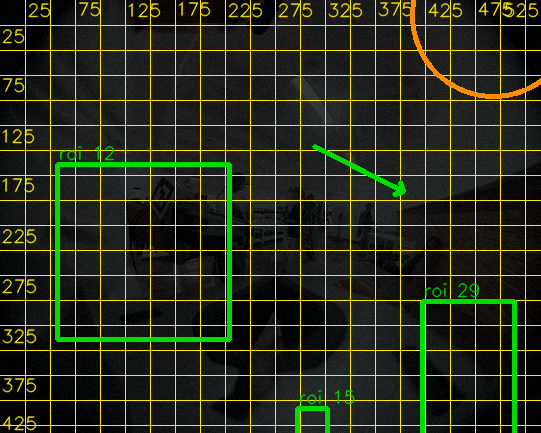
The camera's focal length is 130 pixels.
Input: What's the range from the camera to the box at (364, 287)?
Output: about 0.50m
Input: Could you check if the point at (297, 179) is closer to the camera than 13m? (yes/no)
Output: yes
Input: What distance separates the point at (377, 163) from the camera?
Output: about 3.94m
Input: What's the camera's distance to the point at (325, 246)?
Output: about 4.09m
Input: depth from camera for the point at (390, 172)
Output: about 3.75m
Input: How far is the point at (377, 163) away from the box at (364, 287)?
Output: about 5.41m
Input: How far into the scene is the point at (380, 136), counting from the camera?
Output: about 2.32m
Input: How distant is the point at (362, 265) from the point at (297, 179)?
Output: about 5.64m
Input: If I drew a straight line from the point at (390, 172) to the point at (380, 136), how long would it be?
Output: about 2.32m
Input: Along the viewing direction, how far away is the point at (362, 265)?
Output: about 0.93m
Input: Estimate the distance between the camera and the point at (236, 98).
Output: about 2.12m
